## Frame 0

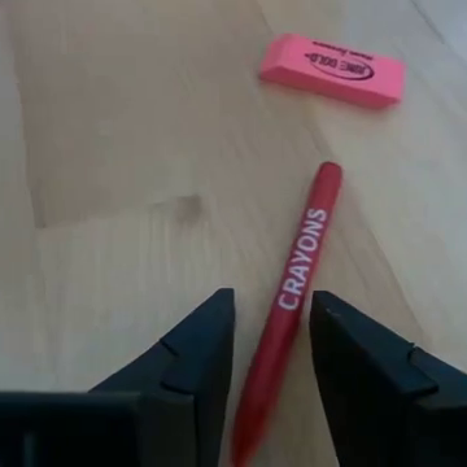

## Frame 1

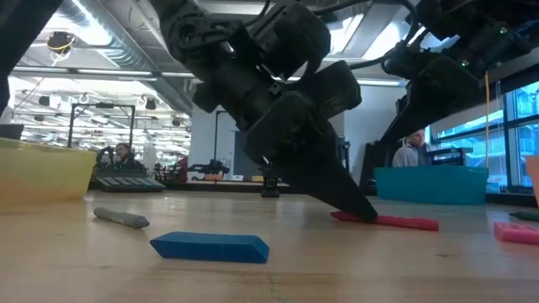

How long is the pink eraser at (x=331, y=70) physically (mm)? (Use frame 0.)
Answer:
48 mm
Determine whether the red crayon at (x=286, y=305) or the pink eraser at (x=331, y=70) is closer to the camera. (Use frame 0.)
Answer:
the red crayon
